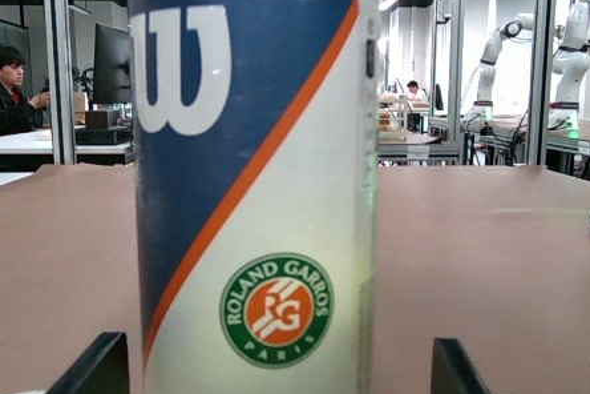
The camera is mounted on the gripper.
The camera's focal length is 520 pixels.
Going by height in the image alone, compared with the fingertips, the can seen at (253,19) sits higher.
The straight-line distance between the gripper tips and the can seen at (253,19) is 4.2 inches.
